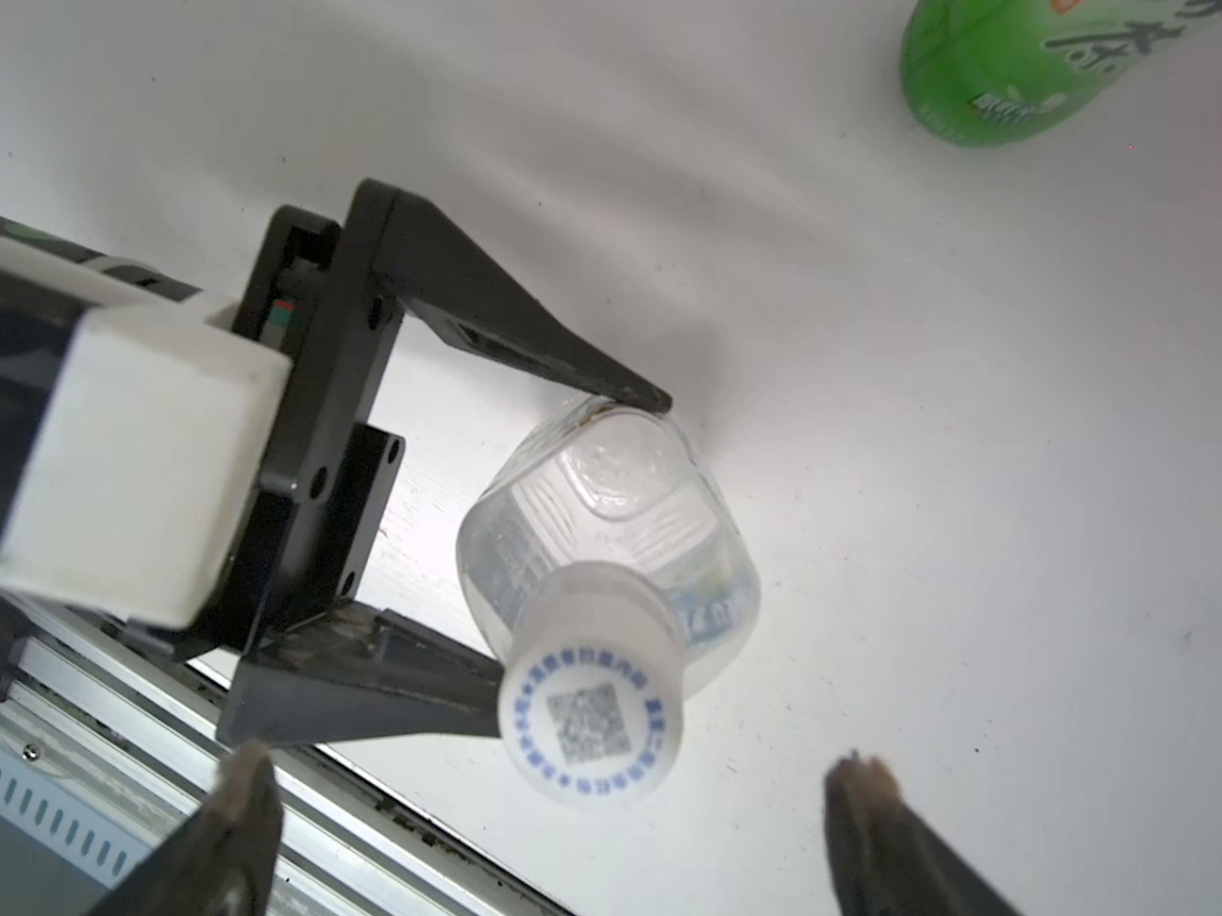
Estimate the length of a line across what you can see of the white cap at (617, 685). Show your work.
True span ≈ 2.8 cm
Edge pixels: (503, 681), (682, 688)
Apparent span = √((682 − 503)² + (688 − 681)²) = 179 px
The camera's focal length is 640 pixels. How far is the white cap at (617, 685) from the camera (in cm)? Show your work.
Distance = focal length × true span / apparent span = 640 × 2.8 / 179 = 10.0 cm
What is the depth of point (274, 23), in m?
0.292
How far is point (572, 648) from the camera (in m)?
0.098
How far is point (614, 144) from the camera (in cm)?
27.9
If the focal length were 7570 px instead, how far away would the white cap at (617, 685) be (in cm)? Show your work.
Distance = focal length × true span / apparent span = 7570 × 2.8 / 179 = 118.4 cm
